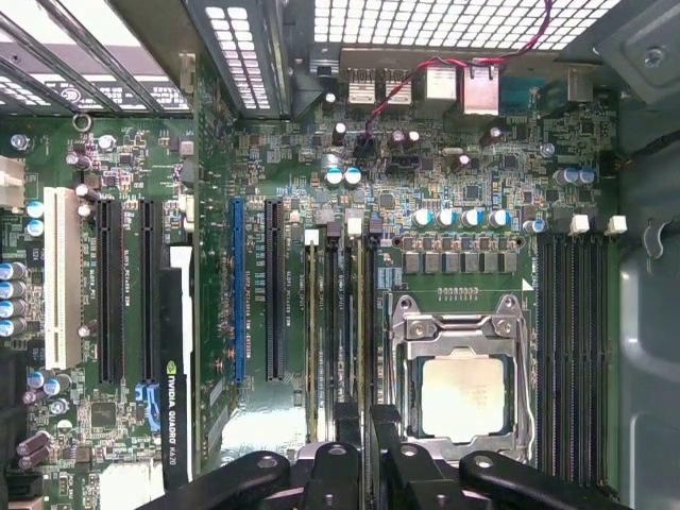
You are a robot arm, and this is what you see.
Which one's nearer, the spot at pixel [194, 78] or the spot at pixel [19, 232]?

The spot at pixel [194, 78]

depth of the processor socket at [460, 392]
Spell it out.

Twenty-two centimetres

Estimate depth: the spot at pixel [47, 216]. Spell it out.

Twenty centimetres

So how far away from us is the spot at pixel [634, 255] in this picture? Spell it out.

Twenty-two centimetres

